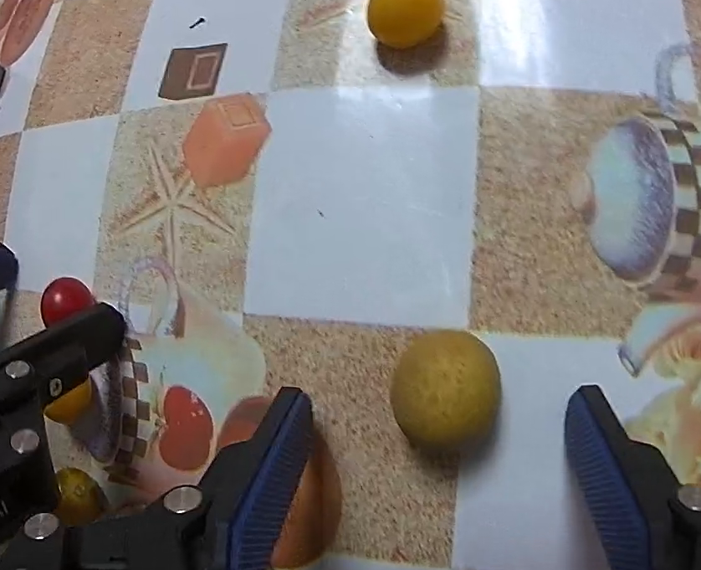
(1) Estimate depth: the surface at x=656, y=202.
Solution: about 11.4 cm
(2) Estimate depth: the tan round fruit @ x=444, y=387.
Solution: about 10.5 cm
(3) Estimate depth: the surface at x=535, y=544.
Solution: about 11.7 cm
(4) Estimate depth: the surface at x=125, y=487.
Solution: about 15.6 cm
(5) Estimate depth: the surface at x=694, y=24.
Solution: about 11.2 cm
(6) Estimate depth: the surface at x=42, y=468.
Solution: about 9.2 cm
